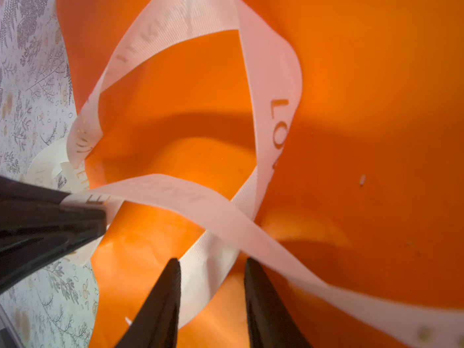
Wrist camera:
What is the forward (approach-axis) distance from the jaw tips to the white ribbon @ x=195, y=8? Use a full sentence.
Along where the gripper points, the separation between its tips and the white ribbon @ x=195, y=8 is 0.049 meters.

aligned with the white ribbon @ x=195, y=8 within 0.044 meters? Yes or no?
no

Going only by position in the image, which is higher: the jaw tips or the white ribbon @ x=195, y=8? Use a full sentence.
In the image, the white ribbon @ x=195, y=8 appears higher than the jaw tips.

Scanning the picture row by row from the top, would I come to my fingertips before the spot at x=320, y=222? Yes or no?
No.

